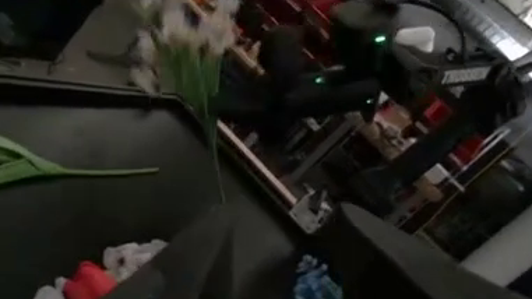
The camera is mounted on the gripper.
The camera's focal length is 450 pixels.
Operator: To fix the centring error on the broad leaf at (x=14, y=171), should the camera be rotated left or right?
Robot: Left
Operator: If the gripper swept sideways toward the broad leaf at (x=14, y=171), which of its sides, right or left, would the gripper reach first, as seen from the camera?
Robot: Right
